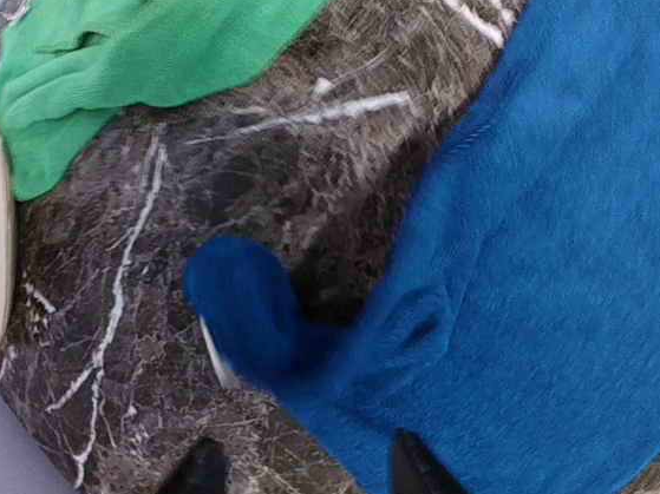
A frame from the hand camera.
Would turning the camera to the right make the green towel located at [158, 31] drift toward the edge of the frame? yes
Ignoring the half of the frame that the part of the green towel located at [158, 31] is missing from, which half remains to look at, left or right? left
